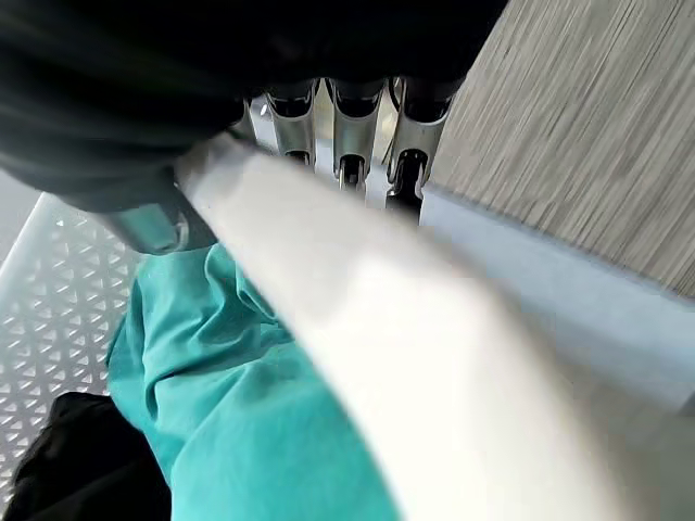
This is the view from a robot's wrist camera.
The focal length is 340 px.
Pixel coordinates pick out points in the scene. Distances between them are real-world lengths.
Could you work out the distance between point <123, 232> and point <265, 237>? Approx. 33 millimeters
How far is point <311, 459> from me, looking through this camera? Approx. 92 millimeters
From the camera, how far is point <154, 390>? Approx. 132 millimeters
